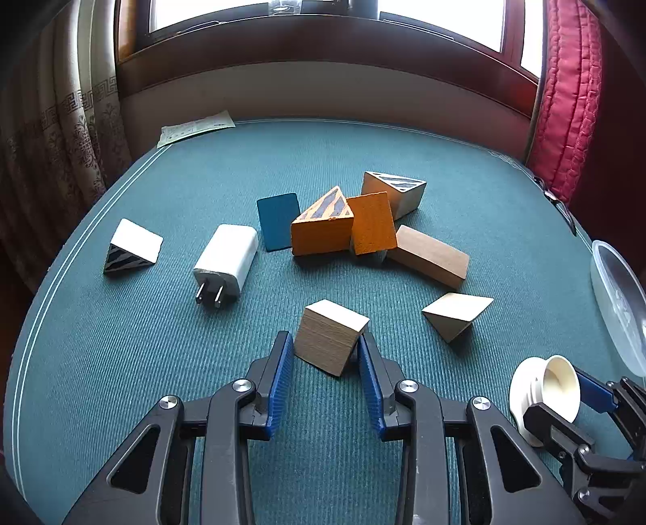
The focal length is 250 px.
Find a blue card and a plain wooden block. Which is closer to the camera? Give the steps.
Blue card: at (279, 221), depth ≈ 17.4 cm
Plain wooden block: at (330, 341), depth ≈ 11.9 cm
Depths: 11.9 < 17.4
Answer: plain wooden block
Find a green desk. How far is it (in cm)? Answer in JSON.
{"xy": [121, 364], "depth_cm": 10.8}
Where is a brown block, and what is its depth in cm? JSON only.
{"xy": [432, 257], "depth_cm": 16.2}
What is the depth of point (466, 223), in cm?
21.6
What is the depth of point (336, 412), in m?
0.108
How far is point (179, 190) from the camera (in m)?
0.228
